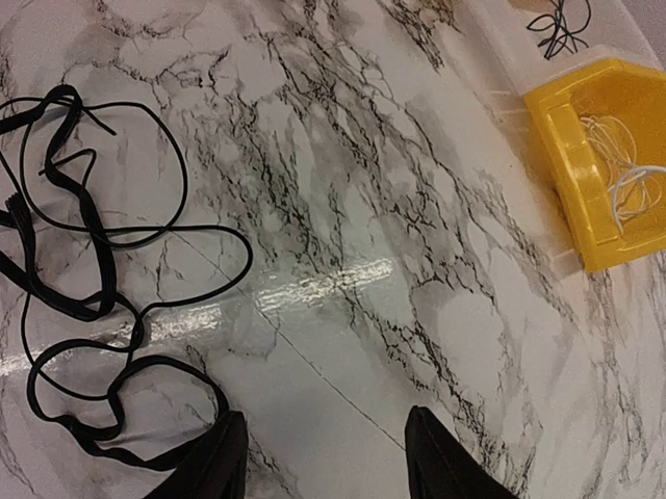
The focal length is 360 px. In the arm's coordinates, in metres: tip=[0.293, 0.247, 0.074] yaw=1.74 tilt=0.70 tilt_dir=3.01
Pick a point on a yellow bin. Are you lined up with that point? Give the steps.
Yellow bin: at (614, 87)
Where the gripper would land if lowered vertically: (294, 389)
Gap right in the image ≈ 0.197 m
Gap up in the image ≈ 0.165 m
Image right, in the arm's axes = (cos(yaw), sin(yaw)) = (cos(1.74), sin(1.74)) = (-0.168, 0.986)
Image up, in the arm's axes = (-sin(yaw), cos(yaw)) = (-0.986, -0.168)
Move = gap right × image right + gap up × image up = 0.197 × (-0.168, 0.986) + 0.165 × (-0.986, -0.168) = (-0.196, 0.167) m
New position = tip + move = (0.293, 0.247) + (-0.196, 0.167) = (0.097, 0.414) m
Length of the move = √((-0.196)² + 0.167²) = 0.257 m
Lined up (within 0.02 m)? 0.257 ≥ 0.02, so no
